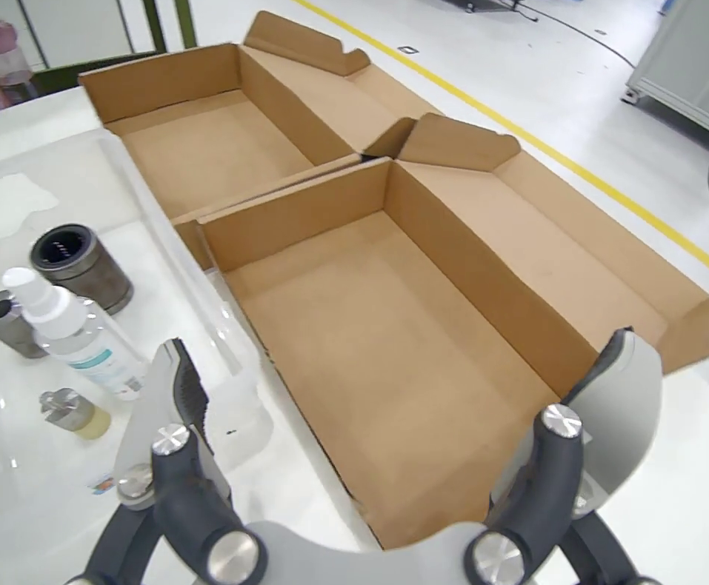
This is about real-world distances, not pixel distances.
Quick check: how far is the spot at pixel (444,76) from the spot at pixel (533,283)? 234.0 centimeters
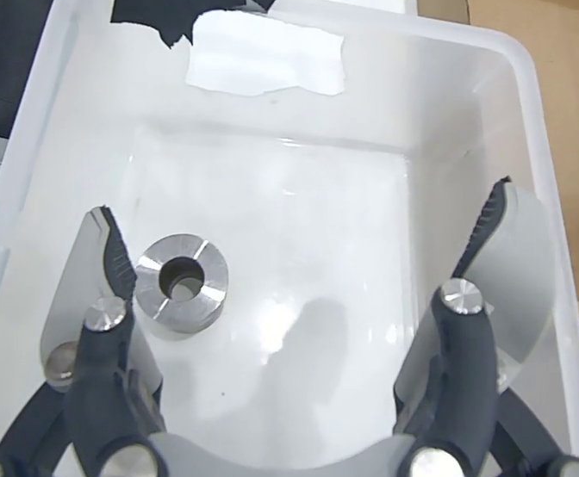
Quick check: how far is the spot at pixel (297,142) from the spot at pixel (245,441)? 16.5 centimeters
